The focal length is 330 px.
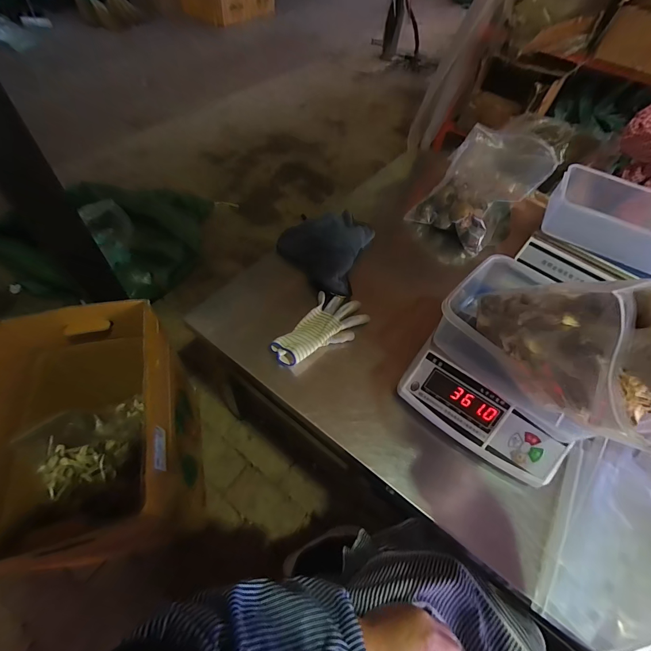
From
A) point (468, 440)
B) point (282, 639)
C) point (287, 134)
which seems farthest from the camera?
point (287, 134)

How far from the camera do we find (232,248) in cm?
153.2

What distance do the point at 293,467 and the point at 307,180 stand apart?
1.537 meters

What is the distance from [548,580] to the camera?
1.601 ft

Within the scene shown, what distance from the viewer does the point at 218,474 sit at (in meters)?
1.020

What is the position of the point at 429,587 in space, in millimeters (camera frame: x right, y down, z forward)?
(159, 402, 512)

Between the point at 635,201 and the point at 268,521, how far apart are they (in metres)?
1.567

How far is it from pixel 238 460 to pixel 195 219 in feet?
3.608

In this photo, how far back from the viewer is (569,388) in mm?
375

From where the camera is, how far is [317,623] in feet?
1.293

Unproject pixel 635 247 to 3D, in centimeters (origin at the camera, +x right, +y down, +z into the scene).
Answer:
(66.5, -16.8, 71.6)

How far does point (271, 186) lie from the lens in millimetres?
1821

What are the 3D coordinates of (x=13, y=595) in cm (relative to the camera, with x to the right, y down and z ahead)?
(-80.9, 70.0, 86.5)

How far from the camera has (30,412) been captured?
0.702 metres

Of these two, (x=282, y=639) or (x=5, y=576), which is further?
(x=5, y=576)

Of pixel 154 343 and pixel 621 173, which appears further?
pixel 621 173

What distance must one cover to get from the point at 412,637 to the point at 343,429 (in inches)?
11.19

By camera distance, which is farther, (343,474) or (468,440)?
(343,474)

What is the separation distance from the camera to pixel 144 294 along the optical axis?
1.332 meters

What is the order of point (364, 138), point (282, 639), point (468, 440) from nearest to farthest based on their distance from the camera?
point (282, 639), point (468, 440), point (364, 138)

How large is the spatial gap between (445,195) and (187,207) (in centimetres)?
120.4

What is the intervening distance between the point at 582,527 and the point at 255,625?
51.0 cm

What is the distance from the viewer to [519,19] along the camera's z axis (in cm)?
161.0
